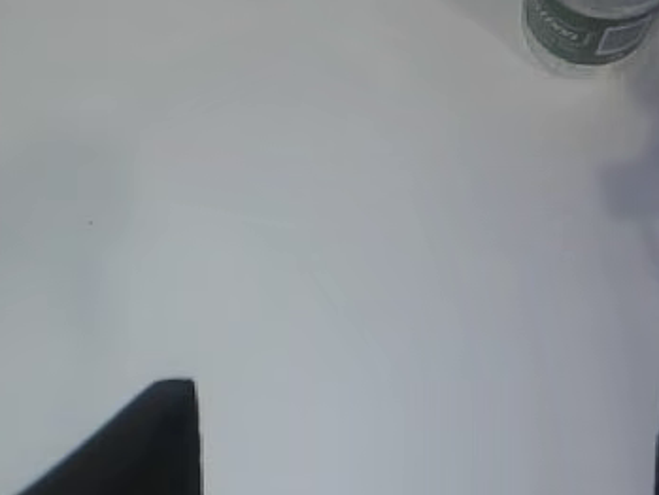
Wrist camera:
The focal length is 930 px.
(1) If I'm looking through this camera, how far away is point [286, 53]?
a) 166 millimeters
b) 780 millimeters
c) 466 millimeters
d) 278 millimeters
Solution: c)
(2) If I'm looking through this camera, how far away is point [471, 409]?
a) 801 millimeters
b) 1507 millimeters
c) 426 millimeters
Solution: c)
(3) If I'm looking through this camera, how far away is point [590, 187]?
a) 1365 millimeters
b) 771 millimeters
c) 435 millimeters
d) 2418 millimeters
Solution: c)
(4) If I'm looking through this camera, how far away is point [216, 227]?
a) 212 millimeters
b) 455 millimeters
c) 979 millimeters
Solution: b)
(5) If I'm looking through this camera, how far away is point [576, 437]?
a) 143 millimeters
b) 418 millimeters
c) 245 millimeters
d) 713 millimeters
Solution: b)
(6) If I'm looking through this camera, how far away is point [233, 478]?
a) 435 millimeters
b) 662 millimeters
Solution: a)
